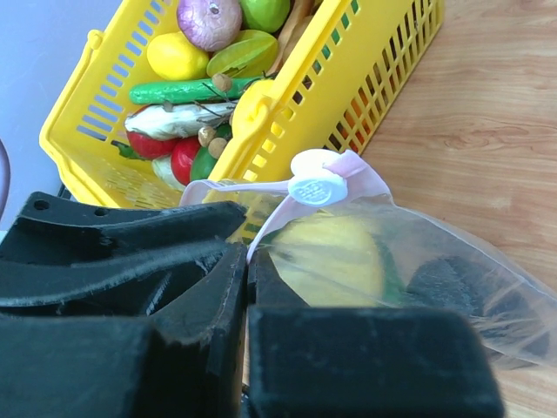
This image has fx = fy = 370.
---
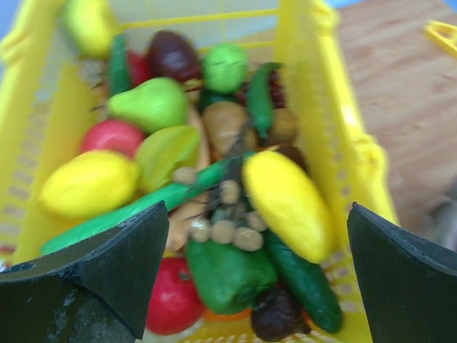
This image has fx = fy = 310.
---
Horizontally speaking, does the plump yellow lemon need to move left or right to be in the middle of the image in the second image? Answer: Right.
